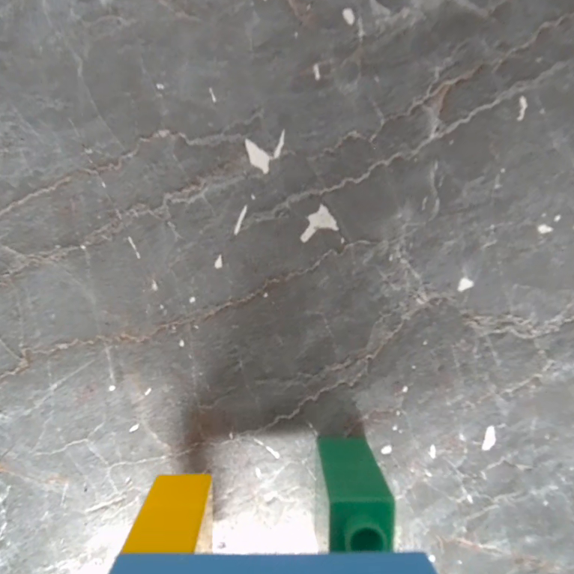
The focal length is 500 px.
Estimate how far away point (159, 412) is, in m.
0.153
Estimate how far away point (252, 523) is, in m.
0.158
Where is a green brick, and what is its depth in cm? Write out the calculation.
Location: (361, 498)
Edges: (328, 497), (389, 490)
Size in the image = √((389 − 328)² + (497 − 490)²) = 61 px
Actual size ≈ 1.5 cm
Distance from the camera = focal length × actual size / size in the image = 500 × 1.5 / 61 = 12.3 cm
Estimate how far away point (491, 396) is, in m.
0.153
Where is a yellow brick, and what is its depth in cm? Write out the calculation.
Location: (176, 514)
Edges: (139, 513), (211, 513)
Size in the image = 211 − 139 = 72 px
Actual size ≈ 1.7 cm
Distance from the camera = focal length × actual size / size in the image = 500 × 1.7 / 72 = 11.8 cm
